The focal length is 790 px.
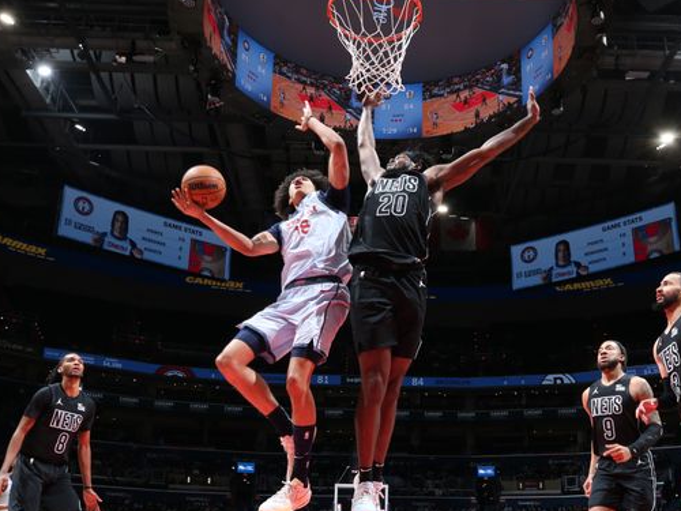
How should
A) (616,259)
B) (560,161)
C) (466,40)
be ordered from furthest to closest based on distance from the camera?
1. (616,259)
2. (560,161)
3. (466,40)

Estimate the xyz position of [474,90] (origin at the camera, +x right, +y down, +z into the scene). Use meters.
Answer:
(2.67, -3.26, 15.73)

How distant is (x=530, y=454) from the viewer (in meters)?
32.9

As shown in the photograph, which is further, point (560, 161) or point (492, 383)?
point (492, 383)

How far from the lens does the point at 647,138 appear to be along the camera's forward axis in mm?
21925

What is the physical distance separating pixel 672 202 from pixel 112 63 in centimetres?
1862

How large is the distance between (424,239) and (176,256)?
76.7 ft

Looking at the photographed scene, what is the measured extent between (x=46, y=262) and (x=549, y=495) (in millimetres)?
22343

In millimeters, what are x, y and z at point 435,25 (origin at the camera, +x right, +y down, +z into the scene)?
(1785, -4314, 14984)

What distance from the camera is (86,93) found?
2251 centimetres

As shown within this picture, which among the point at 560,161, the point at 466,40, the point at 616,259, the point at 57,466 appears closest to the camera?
the point at 57,466

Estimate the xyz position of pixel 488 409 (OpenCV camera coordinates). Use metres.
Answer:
(6.74, 7.02, 35.53)

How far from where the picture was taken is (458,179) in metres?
4.83

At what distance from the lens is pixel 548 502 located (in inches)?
1235

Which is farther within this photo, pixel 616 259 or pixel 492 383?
pixel 492 383

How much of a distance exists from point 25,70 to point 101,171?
23.7 ft

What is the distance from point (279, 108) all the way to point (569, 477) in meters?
22.6

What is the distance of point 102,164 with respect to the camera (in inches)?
1038

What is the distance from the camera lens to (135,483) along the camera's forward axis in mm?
31053

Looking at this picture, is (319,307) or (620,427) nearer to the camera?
(319,307)

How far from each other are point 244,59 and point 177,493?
72.1 ft

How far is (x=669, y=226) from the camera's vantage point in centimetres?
2465

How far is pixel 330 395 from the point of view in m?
35.8
